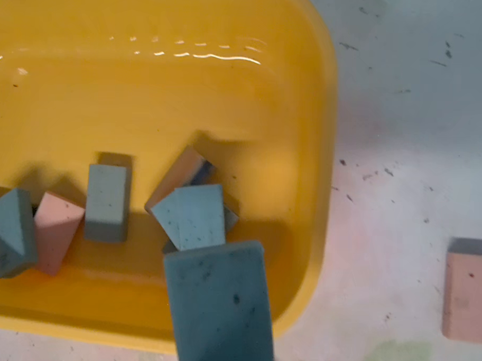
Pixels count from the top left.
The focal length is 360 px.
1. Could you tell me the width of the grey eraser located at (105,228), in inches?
Something like 1.0 inches.
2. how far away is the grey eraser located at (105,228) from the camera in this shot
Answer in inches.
Somewhere near 8.6 inches.
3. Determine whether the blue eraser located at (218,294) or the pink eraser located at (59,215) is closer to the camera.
The nearer one is the blue eraser.
